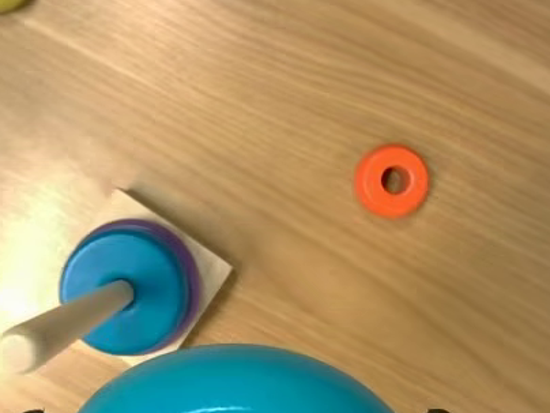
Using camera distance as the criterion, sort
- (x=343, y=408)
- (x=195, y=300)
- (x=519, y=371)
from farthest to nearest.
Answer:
(x=519, y=371)
(x=195, y=300)
(x=343, y=408)

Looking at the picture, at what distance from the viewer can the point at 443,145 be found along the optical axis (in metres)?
0.337

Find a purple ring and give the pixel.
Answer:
(193, 284)

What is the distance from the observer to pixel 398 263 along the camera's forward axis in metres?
0.335

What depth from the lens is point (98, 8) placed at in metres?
0.326

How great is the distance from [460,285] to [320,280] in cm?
8.8

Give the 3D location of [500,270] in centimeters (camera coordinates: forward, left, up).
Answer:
(33.8, -14.0, -4.0)

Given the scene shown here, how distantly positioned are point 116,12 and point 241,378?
0.306m

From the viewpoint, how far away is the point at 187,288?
0.900 feet

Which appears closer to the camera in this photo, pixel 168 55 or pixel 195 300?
pixel 195 300

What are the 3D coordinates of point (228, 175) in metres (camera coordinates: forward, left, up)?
(0.329, 0.030, 0.019)

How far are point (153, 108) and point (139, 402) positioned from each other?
277mm

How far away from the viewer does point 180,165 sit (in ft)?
1.075

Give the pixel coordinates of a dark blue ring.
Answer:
(127, 276)

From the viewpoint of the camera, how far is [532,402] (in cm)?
33.8

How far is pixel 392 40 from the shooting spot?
336 mm

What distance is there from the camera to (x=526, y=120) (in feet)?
1.115

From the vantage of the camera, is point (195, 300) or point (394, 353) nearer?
point (195, 300)

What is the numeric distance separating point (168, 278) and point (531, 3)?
0.898ft
